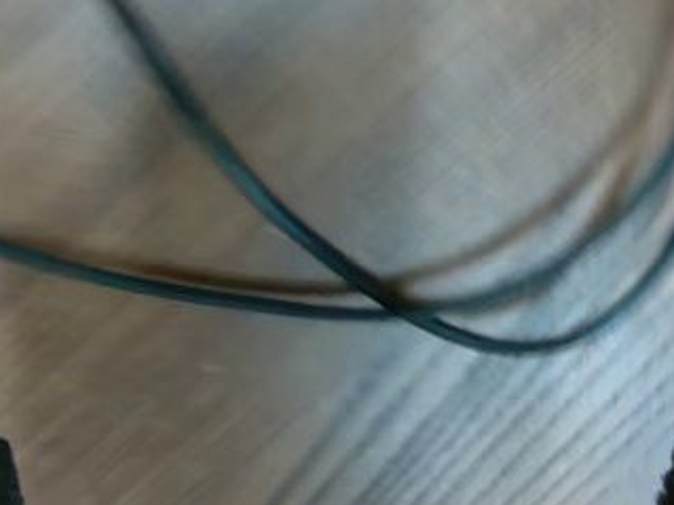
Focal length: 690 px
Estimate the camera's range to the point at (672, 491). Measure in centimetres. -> 9.3
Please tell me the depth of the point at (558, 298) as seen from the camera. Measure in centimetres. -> 19.4
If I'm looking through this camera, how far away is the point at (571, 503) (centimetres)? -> 21.7
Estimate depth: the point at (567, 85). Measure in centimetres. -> 17.5
